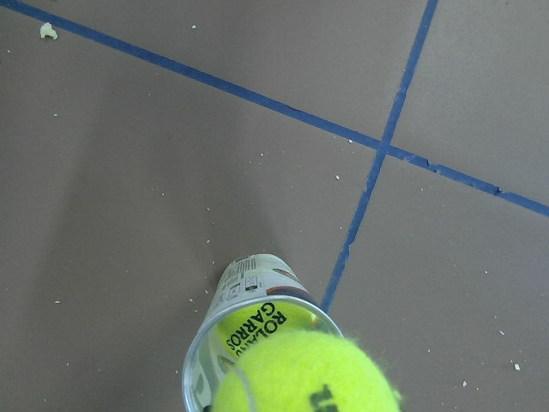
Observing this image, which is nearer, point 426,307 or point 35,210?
point 35,210

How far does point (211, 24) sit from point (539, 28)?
0.332 metres

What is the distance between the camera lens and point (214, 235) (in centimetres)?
38.3

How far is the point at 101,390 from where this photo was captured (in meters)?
0.376

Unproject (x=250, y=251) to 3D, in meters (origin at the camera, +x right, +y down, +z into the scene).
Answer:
(-0.024, 0.042, 0.385)

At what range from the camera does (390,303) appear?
39.4cm

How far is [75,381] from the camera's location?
37.5 cm

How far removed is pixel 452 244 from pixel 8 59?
46.2 centimetres

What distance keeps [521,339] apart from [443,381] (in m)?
0.091

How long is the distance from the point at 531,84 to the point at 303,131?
0.784 ft

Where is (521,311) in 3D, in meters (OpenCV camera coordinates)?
(0.250, 0.104, 0.402)

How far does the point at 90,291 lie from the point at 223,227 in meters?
0.138

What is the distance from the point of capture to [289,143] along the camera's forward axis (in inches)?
15.25

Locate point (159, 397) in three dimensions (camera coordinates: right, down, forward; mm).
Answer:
(-110, 181, 380)

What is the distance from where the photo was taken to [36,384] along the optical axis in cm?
37.2

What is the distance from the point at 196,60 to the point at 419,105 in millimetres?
222

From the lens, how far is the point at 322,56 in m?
0.390

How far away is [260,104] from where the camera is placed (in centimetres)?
38.6

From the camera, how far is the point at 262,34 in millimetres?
386
